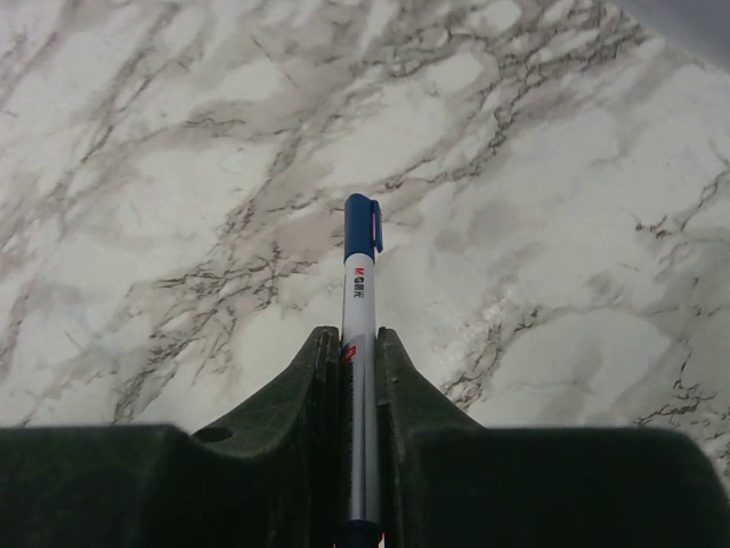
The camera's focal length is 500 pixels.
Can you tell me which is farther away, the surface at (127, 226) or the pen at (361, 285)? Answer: The surface at (127, 226), by depth.
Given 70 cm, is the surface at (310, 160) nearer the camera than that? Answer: Yes
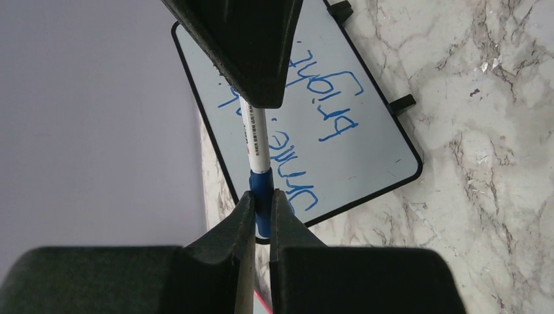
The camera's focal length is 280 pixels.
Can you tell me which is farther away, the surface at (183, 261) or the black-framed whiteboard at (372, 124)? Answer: The black-framed whiteboard at (372, 124), by depth.
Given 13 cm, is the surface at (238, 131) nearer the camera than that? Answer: No
